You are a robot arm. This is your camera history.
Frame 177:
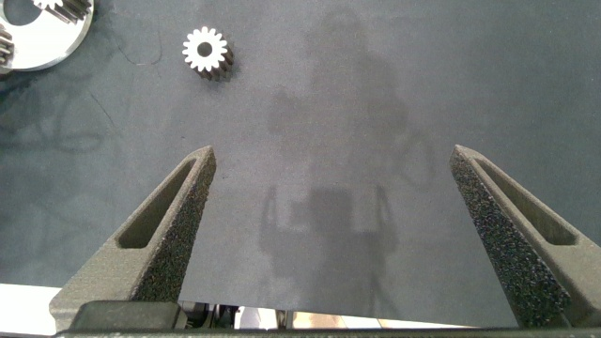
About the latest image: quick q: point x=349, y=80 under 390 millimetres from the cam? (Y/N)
Y

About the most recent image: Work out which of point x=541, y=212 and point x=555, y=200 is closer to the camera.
point x=541, y=212

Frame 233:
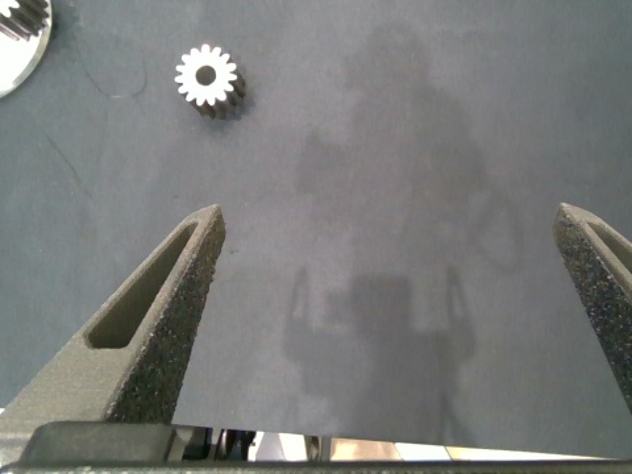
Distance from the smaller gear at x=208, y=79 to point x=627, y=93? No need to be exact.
I get 302 millimetres.

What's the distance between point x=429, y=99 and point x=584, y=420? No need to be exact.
It comes to 251 millimetres.

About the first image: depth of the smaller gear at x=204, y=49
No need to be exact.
Its depth is about 290 millimetres.

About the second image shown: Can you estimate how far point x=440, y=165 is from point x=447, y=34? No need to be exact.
Somewhere around 98 millimetres.

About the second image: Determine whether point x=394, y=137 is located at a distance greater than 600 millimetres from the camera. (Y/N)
N

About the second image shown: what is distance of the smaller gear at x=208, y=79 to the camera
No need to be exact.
Maybe 307 millimetres.

